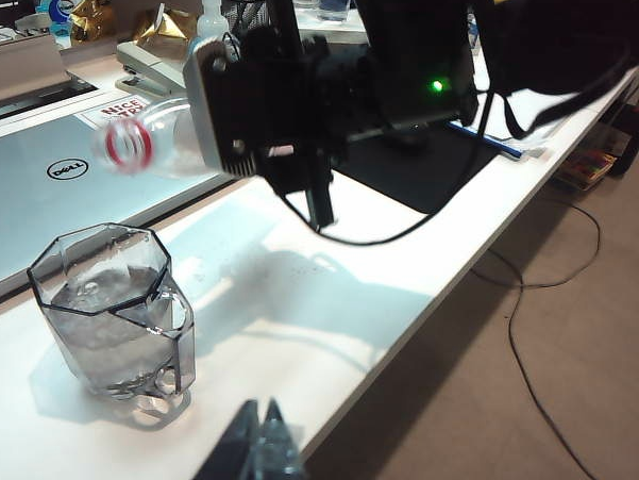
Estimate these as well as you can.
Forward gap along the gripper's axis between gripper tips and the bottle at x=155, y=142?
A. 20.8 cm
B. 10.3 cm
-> A.
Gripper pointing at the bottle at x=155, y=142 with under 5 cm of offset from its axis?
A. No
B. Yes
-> A.
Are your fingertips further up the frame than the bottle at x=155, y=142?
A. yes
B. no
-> B.
